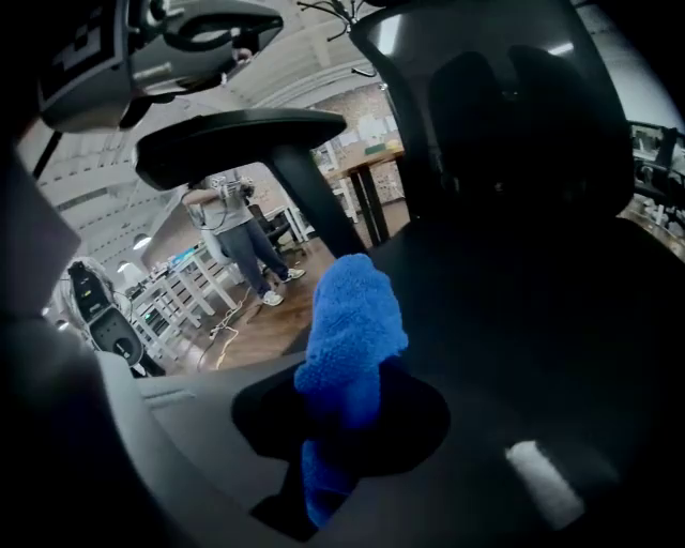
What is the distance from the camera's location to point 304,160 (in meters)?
0.168

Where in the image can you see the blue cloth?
[352, 310]

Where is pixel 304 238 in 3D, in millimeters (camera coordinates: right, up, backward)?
(-696, 580, -2708)

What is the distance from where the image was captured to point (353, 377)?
0.069 metres

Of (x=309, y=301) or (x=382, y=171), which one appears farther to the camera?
(x=382, y=171)

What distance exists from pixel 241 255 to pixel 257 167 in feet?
8.481

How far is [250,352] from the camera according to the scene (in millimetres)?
903

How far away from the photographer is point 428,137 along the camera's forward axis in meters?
0.217

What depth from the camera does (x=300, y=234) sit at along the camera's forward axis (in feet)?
8.964

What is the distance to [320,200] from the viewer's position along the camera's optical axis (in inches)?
7.49

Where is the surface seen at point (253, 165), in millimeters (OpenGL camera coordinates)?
(-1806, 2098, -2600)

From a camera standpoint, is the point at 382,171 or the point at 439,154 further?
the point at 382,171

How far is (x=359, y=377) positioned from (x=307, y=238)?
9.146 feet

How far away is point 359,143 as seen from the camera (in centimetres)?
236.1

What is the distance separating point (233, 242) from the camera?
107.0 cm

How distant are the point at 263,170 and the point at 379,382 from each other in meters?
3.624

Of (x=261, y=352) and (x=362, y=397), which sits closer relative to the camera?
(x=362, y=397)

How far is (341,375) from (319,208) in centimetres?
18.1
